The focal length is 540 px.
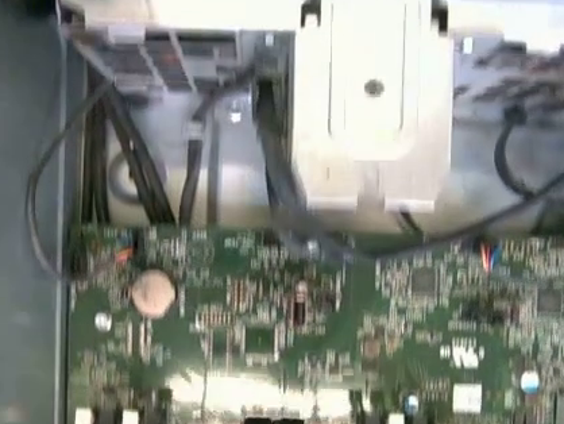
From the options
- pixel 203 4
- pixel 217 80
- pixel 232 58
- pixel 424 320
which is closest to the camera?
pixel 203 4

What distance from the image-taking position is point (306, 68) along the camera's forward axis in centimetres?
16.4

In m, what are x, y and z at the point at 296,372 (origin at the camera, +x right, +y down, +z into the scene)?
(0.006, 0.073, 0.244)

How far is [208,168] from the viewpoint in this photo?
10.17 inches

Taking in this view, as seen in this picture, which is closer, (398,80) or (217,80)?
(398,80)

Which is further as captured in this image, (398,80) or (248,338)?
(248,338)

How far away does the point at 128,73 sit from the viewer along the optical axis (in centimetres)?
21.9

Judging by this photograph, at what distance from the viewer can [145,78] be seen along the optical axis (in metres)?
0.226

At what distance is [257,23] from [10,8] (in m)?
0.088

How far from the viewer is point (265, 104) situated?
0.181m

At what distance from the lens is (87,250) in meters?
0.239

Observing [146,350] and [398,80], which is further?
[146,350]

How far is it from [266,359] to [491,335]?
4.09 inches

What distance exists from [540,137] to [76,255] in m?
0.226

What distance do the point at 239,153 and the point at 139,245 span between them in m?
0.064

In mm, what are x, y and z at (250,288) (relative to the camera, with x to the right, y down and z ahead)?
(-15, 35, 244)

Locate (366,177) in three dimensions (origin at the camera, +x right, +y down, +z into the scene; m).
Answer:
(0.025, -0.010, 0.165)

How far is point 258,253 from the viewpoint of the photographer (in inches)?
9.62

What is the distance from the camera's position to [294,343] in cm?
24.5

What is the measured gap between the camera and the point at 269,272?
245 millimetres

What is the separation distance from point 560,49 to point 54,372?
23.3cm

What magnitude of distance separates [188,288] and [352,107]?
0.120 m

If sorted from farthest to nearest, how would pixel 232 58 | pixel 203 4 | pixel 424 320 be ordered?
pixel 424 320, pixel 232 58, pixel 203 4
